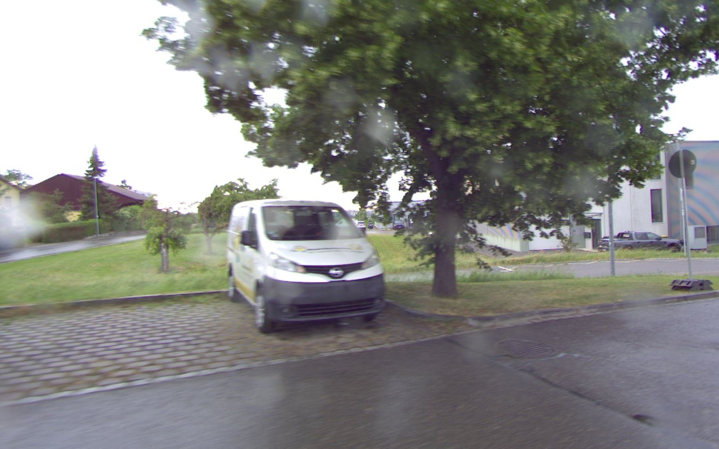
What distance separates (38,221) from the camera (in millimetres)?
54736

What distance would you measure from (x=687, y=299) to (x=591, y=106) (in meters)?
4.52

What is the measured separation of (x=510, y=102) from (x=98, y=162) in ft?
237

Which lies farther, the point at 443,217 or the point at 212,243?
the point at 212,243

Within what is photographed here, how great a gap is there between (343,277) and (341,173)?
129 cm

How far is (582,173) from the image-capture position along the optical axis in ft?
19.9

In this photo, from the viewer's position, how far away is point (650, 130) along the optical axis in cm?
687

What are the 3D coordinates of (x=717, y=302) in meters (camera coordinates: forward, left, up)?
(7.44, -6.35, -1.33)

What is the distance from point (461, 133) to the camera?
514cm

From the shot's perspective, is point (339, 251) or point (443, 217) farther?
point (443, 217)

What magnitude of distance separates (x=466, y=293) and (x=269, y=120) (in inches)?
216

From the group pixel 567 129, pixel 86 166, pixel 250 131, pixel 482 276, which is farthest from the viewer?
pixel 86 166

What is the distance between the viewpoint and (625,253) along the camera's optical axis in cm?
2264

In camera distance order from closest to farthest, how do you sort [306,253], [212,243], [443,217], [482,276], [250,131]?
[306,253]
[443,217]
[250,131]
[482,276]
[212,243]

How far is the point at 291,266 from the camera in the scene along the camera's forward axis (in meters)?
5.77

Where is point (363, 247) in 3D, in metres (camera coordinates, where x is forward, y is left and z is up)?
(6.14, -0.06, -0.31)

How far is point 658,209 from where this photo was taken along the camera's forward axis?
34933 millimetres

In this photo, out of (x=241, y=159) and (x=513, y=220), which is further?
(x=513, y=220)

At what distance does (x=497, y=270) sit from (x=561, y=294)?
13.3 ft

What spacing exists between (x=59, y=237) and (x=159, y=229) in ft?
109

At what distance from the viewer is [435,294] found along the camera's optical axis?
8.08 metres

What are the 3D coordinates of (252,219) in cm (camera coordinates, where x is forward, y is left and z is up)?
(670, 159, 7)

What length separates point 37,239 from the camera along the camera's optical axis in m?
54.7
